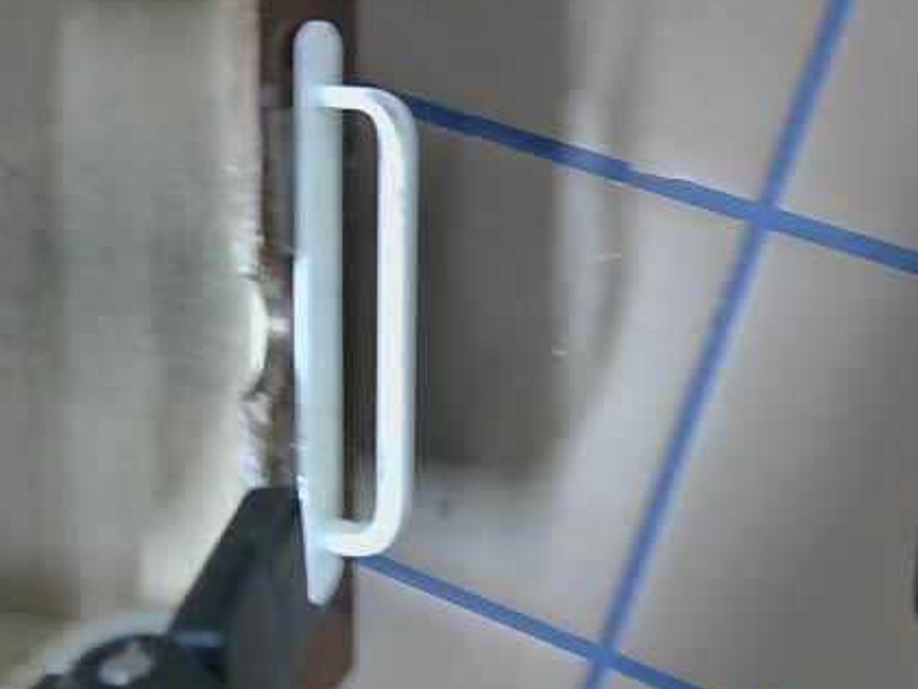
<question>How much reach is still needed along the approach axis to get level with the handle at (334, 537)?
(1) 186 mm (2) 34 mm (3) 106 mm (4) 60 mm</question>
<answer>1</answer>
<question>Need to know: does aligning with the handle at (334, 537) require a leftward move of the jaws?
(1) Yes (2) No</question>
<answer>1</answer>
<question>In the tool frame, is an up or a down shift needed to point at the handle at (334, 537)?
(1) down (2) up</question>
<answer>1</answer>
